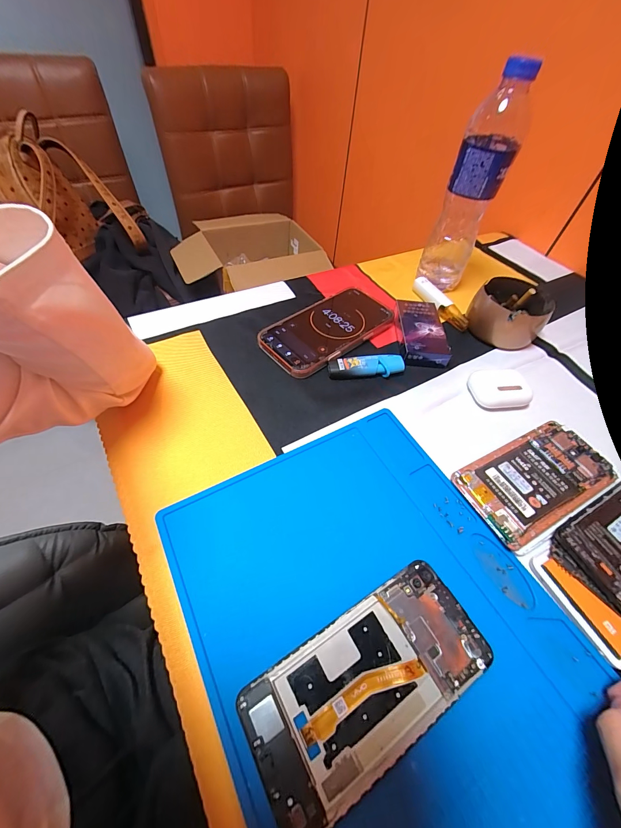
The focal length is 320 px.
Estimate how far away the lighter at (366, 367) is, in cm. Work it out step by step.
Edge pixels: (327, 368), (405, 365)
Real span across the view ≈ 8.5 cm
Span in the image = √((405 - 327)² + (368 - 365)²) = 78 px
Distance from the camera = focal length × real span / span in the image = 320 × 8.5 / 78 = 34.9 cm
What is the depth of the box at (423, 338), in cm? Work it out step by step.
Edge pixels: (420, 301), (428, 367)
Real span across the view ≈ 8.1 cm
Span in the image = √((428 - 420)² + (367 - 301)²) = 66 px
Distance from the camera = focal length × real span / span in the image = 320 × 8.1 / 66 = 39.3 cm
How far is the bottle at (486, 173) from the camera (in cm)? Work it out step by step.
Edge pixels: (522, 55), (439, 290)
Real span across the view ≈ 30.5 cm
Span in the image = √((522 - 439)² + (290 - 55)²) = 249 px
Distance from the camera = focal length × real span / span in the image = 320 × 30.5 / 249 = 39.2 cm
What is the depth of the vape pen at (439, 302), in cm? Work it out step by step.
Edge pixels: (414, 279), (466, 329)
Real span across the view ≈ 9.7 cm
Span in the image = √((466 - 414)² + (329 - 279)²) = 72 px
Distance from the camera = focal length × real span / span in the image = 320 × 9.7 / 72 = 43.1 cm
